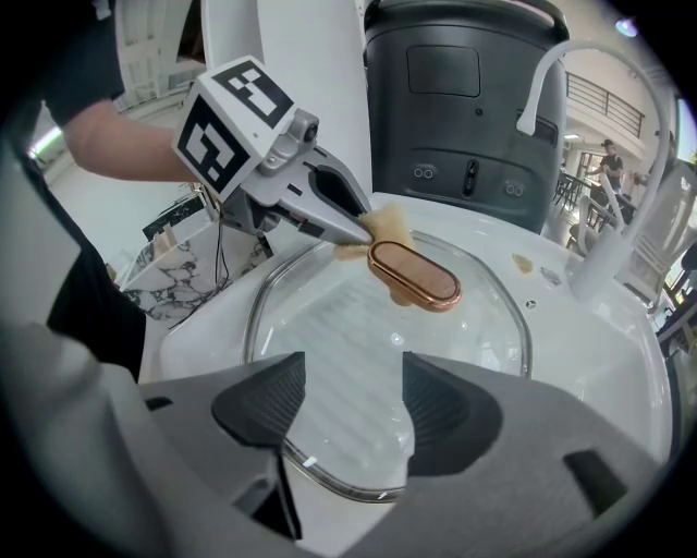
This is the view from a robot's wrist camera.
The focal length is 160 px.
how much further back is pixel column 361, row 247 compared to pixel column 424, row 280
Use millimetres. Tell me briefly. Looks like 61 mm.
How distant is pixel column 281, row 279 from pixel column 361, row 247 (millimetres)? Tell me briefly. roughly 115 mm
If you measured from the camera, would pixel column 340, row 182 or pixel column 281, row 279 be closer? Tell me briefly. pixel column 340, row 182
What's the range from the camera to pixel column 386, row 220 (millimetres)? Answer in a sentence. The camera is 157 mm from pixel column 386, row 220.
